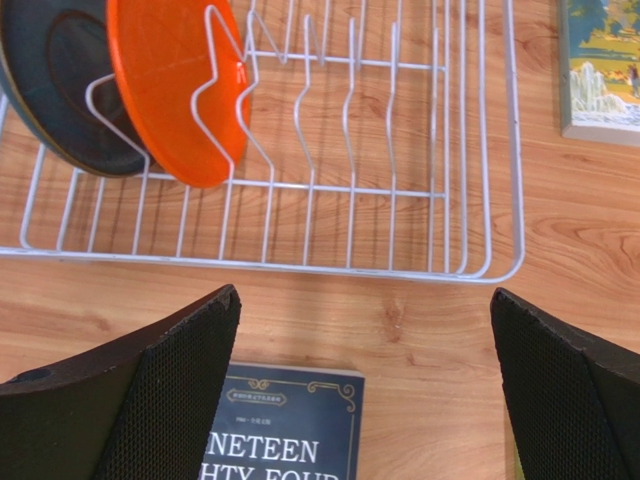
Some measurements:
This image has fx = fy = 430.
Report the distance the orange plate at (157, 27) lies ahead of the fingertips along the gripper's heading.
Answer:
17 centimeters or so.
How far sideways must you move the gripper to be aligned with the orange plate at (157, 27)?
Answer:
It comes to 12 centimeters left.
Side of the dark teal plate at (47, 42) with respect to the end effector: left or right?
Answer:
Should be left.
Estimate the straight-line distance from the gripper tips to the dish rack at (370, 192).
Answer:
Distance is 20 centimeters.
How far away along the pointing direction is the dark teal plate at (47, 42) from the gripper fingertips?
Answer:
Something like 16 centimeters.
